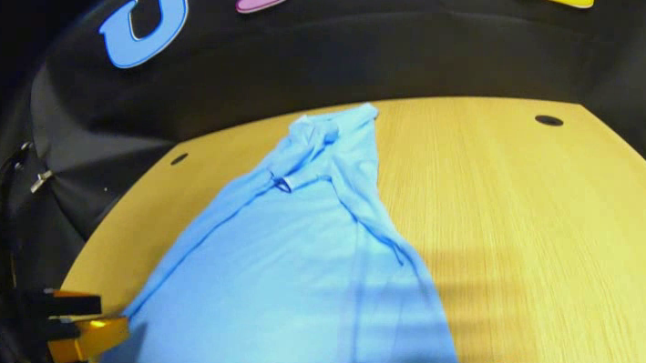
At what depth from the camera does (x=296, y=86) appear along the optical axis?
2.058 feet

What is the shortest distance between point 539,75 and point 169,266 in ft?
2.436

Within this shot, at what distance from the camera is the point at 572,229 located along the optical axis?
199mm

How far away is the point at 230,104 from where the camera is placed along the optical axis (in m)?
0.684

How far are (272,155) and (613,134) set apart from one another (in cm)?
61.2

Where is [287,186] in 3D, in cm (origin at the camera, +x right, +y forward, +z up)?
(-4.8, 39.7, -0.6)

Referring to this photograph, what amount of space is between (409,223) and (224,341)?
0.715 feet

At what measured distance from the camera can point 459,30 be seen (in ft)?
1.462

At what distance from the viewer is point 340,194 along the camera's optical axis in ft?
1.142

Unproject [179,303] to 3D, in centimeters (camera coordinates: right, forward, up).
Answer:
(-16.9, 26.8, -13.3)

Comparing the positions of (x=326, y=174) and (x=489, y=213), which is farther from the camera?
(x=326, y=174)

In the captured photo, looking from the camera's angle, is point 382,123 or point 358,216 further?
point 382,123

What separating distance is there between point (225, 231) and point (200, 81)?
1.580 feet

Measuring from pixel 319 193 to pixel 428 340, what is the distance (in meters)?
0.242

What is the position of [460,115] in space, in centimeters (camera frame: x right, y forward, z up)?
(23.6, 47.8, 14.6)

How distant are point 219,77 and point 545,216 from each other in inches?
27.27

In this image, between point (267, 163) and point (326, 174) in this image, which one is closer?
point (326, 174)

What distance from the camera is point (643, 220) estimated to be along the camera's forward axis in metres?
0.169

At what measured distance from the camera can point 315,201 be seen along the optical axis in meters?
0.352

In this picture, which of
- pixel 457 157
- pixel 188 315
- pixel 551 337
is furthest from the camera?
pixel 457 157

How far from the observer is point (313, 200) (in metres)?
0.355

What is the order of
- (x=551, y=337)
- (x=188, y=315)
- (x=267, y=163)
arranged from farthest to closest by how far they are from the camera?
(x=267, y=163)
(x=188, y=315)
(x=551, y=337)

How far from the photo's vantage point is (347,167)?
38.9cm
